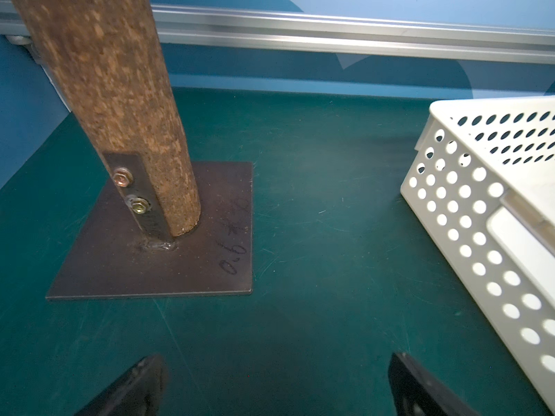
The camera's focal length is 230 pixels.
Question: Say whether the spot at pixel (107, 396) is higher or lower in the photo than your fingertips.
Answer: lower

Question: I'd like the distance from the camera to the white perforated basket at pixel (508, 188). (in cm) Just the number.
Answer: 12.9

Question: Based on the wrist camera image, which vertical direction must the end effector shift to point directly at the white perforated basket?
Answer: up

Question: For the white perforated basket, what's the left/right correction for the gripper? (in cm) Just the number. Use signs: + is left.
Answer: -12.7

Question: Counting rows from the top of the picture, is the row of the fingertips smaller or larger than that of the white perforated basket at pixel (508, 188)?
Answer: larger

